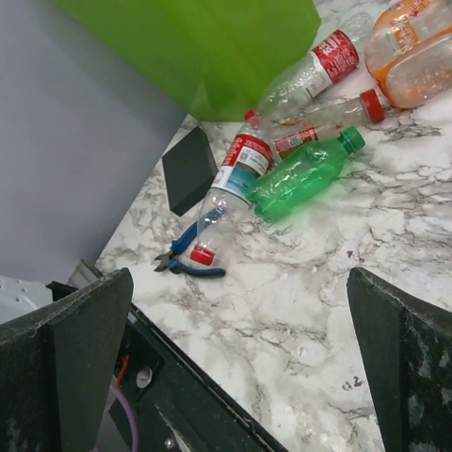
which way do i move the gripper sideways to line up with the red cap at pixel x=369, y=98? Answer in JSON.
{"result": "right"}
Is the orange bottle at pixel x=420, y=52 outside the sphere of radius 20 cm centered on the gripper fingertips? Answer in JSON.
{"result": true}
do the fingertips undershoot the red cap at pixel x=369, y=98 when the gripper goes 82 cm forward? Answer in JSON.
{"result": false}
